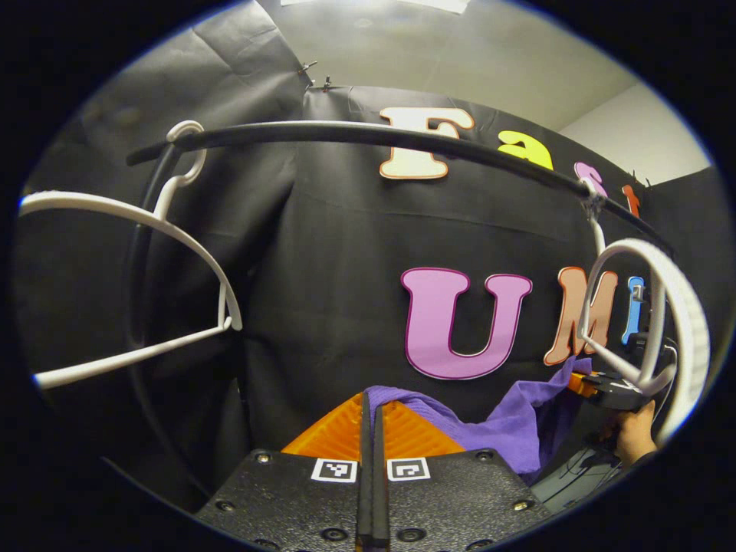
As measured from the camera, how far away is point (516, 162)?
144 mm

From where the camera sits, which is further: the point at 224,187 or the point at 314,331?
the point at 314,331

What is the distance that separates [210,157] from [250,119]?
16.0 cm

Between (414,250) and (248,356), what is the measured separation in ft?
1.407

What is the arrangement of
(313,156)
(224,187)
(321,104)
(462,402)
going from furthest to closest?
1. (321,104)
2. (313,156)
3. (462,402)
4. (224,187)

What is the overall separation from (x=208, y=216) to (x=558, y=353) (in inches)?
32.12

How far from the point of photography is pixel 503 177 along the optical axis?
0.526 m

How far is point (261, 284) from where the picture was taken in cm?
44.7

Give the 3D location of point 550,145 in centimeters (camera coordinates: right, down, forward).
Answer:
(63.6, -52.6, 55.5)

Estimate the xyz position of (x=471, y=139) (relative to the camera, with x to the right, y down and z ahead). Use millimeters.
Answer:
(290, -443, 550)

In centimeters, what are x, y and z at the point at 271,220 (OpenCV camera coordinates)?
(-18.8, -12.3, 43.9)

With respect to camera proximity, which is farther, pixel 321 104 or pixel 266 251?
pixel 321 104

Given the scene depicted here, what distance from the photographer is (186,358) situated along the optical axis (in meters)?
0.289

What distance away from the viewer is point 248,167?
1.232 ft

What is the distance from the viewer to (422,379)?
47.8 cm

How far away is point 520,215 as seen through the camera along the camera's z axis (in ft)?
1.651

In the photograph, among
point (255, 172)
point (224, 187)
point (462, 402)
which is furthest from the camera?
point (462, 402)

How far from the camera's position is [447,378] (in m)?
0.477

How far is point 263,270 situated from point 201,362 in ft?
0.767

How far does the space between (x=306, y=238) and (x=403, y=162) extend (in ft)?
1.039

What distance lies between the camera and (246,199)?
14.96 inches

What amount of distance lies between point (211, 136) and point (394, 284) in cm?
43.9

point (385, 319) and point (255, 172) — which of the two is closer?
point (255, 172)
